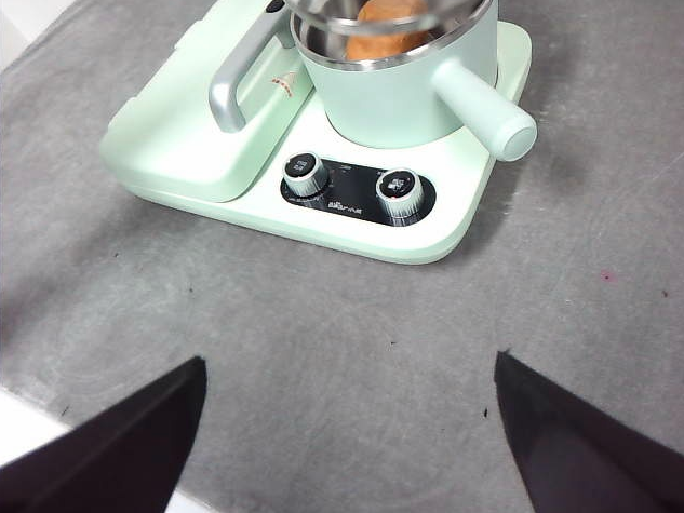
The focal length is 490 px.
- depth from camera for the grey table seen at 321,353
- 38 cm
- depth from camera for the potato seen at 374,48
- 34 cm
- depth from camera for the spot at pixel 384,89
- 34 cm
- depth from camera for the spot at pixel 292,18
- 37 cm
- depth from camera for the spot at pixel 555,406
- 9 cm
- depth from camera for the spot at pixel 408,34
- 33 cm
